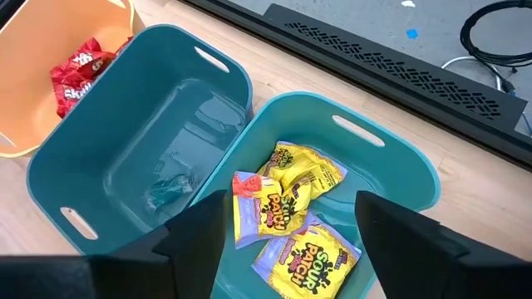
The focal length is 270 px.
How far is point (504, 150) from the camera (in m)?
0.239
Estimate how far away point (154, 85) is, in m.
0.303
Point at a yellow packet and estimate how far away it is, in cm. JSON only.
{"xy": [296, 162], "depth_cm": 24.7}
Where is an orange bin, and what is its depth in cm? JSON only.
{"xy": [51, 26], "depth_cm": 33.0}
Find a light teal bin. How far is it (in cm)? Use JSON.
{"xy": [392, 170], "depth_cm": 22.2}
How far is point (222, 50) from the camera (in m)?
0.335
